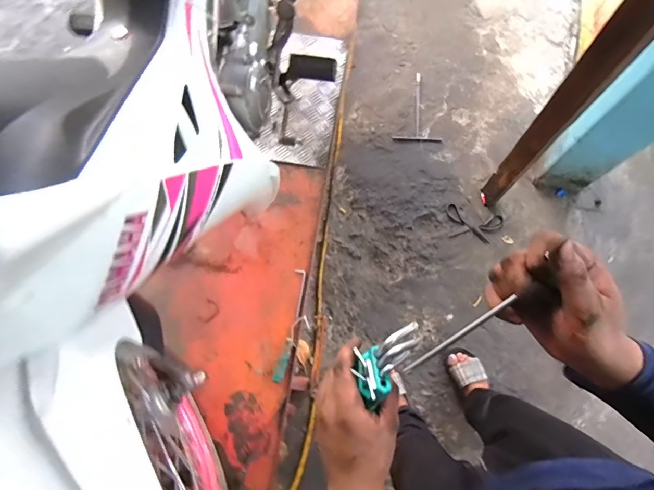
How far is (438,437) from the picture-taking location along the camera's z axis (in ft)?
4.00

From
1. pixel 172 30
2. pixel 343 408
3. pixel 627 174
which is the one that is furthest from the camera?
pixel 627 174

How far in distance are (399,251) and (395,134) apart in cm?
46.2

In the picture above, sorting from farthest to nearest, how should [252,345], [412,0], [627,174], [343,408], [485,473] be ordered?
[412,0] → [627,174] → [252,345] → [485,473] → [343,408]

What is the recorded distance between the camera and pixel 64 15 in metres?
1.76

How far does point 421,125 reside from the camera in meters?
1.43

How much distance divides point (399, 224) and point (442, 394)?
621 millimetres

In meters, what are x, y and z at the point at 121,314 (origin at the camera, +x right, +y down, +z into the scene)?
(-0.239, 0.082, 0.472)

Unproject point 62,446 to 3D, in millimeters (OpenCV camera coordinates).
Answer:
(-231, 179, 360)

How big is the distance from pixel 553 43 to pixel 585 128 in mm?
718

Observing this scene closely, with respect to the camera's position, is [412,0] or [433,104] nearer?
[433,104]

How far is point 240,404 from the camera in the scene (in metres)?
0.93

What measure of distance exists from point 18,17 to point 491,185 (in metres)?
2.09

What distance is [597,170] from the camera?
121.4cm

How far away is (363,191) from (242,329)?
716mm

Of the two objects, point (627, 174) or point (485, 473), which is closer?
point (485, 473)

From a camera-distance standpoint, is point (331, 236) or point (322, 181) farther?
point (331, 236)

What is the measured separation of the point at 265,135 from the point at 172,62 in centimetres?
50.5

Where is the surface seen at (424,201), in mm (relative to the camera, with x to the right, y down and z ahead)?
(378, -166, 1390)

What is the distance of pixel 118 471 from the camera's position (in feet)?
1.29

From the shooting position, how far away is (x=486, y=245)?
1322 mm

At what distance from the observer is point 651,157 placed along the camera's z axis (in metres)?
1.30

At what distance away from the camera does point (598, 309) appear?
24.0 centimetres
